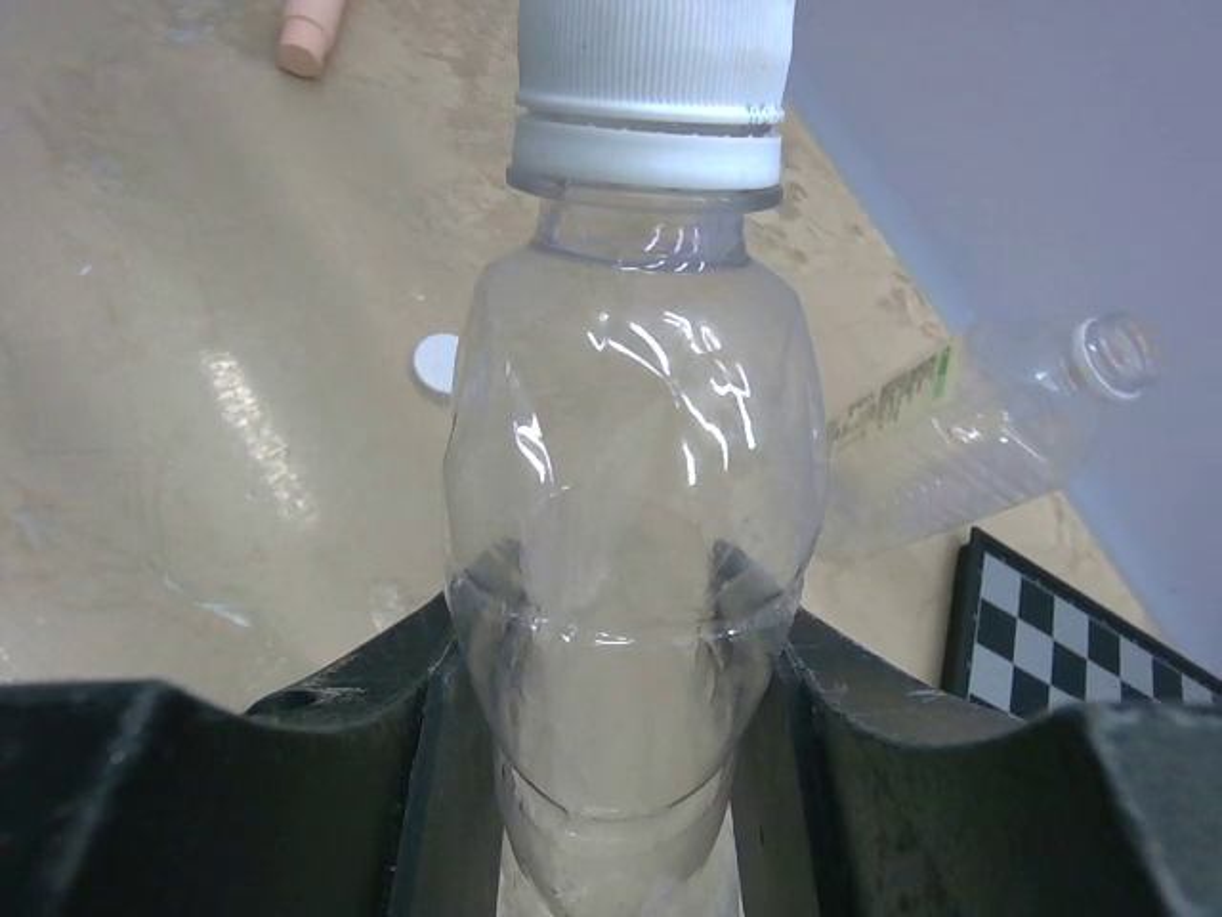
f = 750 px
Q1. Moving straight from the camera at a steady speed, which of the white cap at (x=646, y=94) or the small bottle at (x=986, y=428) would be reached later?
A1. The small bottle.

Q2. A bar sliding in from the left side of the image would reach which one last, the white cap at (x=646, y=94) or the small bottle at (x=986, y=428)?
A2. The small bottle.

Q3. Suppose the white cap at (x=646, y=94) and the small bottle at (x=986, y=428) traded spots. Would the white cap at (x=646, y=94) then be nearer the camera than the small bottle at (x=986, y=428)?
A3. No.

